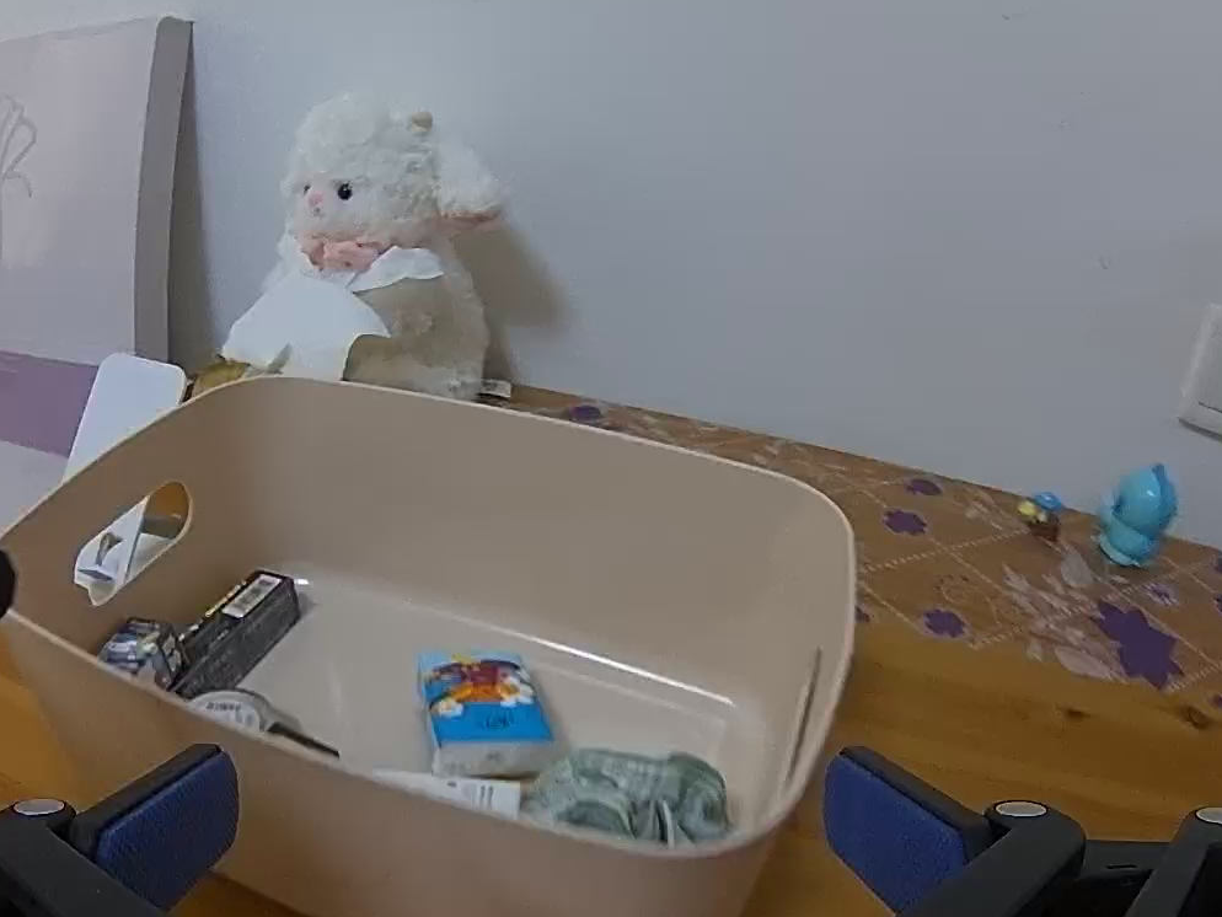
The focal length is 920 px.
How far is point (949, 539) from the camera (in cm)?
55.8
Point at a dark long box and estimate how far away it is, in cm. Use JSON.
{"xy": [244, 629], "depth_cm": 42.4}
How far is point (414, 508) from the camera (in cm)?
44.0
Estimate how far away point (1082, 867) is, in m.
0.081
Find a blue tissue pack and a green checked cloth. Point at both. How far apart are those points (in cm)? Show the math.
Blue tissue pack: at (483, 709), depth ≈ 37.1 cm
Green checked cloth: at (634, 793), depth ≈ 31.1 cm
Difference across the image ≈ 5.9 cm
Depth difference = 37.1 - 31.1 = 6.0 cm
Distance = √(difference across the image² + depth difference²) = √(5.9² + 6.0²) = 8.4 cm
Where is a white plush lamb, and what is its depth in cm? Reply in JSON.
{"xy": [385, 252], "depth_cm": 57.3}
